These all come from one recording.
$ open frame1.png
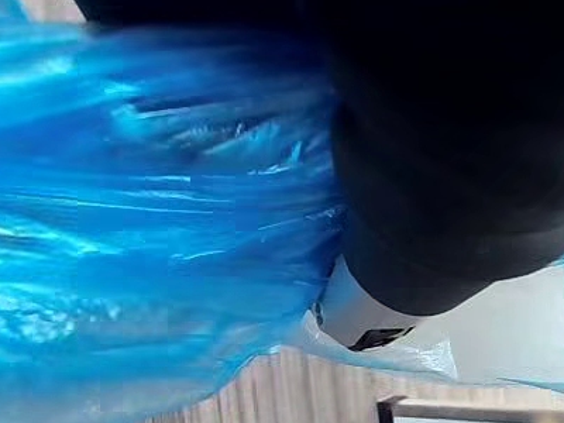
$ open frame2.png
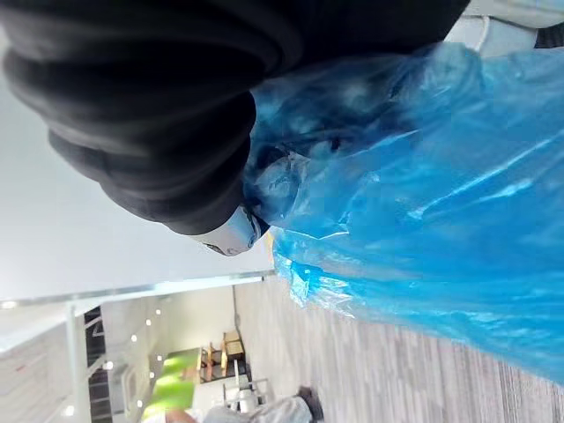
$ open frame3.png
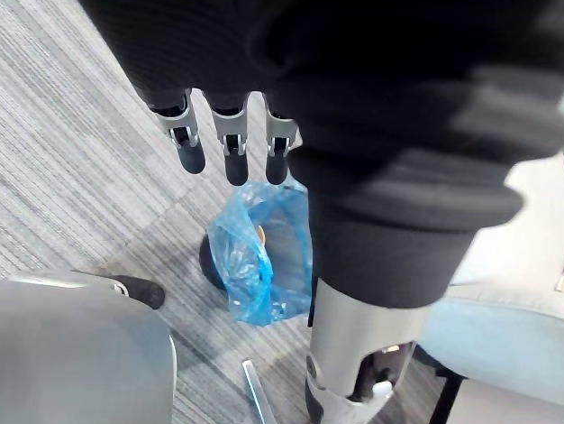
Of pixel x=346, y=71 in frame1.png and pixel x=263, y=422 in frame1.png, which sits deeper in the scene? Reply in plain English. Seen from the camera, of pixel x=346, y=71 in frame1.png and pixel x=263, y=422 in frame1.png the further one is pixel x=263, y=422 in frame1.png.
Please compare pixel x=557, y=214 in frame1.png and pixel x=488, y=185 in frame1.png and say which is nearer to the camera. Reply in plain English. Measured from the camera, the closer of pixel x=557, y=214 in frame1.png and pixel x=488, y=185 in frame1.png is pixel x=557, y=214 in frame1.png.
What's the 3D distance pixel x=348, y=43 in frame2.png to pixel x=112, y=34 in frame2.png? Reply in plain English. The direct distance between pixel x=348, y=43 in frame2.png and pixel x=112, y=34 in frame2.png works out to 9.0 cm.
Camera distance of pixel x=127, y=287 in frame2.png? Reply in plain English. As far as I can tell, pixel x=127, y=287 in frame2.png is 143.6 cm from the camera.
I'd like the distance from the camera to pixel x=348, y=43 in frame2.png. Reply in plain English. The distance from the camera to pixel x=348, y=43 in frame2.png is 11.4 cm.
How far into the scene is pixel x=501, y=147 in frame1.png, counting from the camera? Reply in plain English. In camera coordinates, pixel x=501, y=147 in frame1.png has a depth of 8.8 cm.
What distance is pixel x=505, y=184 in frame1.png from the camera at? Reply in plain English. Along the camera's viewing axis, pixel x=505, y=184 in frame1.png is 8.5 cm out.
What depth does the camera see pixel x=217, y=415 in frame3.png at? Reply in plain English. The distance from the camera to pixel x=217, y=415 in frame3.png is 56.1 cm.
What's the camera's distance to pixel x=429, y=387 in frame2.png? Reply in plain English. Pixel x=429, y=387 in frame2.png sits 90.7 cm from the camera.
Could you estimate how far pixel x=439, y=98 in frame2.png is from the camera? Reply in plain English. The camera depth at pixel x=439, y=98 in frame2.png is 10.4 cm.
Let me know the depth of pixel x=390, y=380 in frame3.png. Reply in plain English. The distance between the lens and pixel x=390, y=380 in frame3.png is 8.1 cm.
